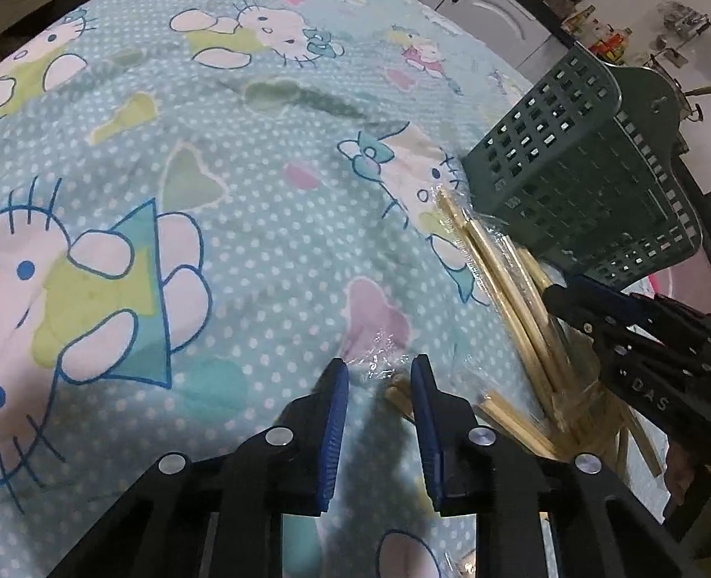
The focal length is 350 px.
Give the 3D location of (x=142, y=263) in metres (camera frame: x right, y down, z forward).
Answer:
(-0.069, -0.008, 0.098)

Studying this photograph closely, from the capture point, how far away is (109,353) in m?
0.082

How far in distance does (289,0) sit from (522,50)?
49.70 inches

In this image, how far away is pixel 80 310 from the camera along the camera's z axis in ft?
0.268

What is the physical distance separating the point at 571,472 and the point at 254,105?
0.188 m

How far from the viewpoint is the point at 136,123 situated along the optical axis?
0.380ft

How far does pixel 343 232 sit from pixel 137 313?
3.41 inches

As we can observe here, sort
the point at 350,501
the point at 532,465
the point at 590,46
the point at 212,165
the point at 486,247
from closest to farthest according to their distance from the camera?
the point at 532,465 < the point at 350,501 < the point at 212,165 < the point at 486,247 < the point at 590,46

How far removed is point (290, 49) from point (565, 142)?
0.178 m

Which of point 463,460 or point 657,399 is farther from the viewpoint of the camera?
point 657,399

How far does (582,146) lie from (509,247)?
0.074m

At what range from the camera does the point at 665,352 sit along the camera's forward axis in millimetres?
113

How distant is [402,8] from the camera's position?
0.367 metres

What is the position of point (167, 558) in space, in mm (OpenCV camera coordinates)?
(-35, 48, 42)

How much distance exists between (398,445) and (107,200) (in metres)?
0.136

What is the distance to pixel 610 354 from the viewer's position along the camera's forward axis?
0.419ft

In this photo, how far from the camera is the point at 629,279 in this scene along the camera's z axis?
236mm

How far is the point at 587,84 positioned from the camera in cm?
13.5

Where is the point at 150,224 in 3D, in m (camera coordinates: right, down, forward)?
(-0.071, -0.022, 0.105)

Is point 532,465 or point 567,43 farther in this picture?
point 567,43

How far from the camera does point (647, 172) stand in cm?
14.2

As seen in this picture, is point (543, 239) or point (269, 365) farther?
point (543, 239)

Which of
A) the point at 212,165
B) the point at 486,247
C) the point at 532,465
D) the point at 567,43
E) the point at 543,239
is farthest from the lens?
the point at 567,43
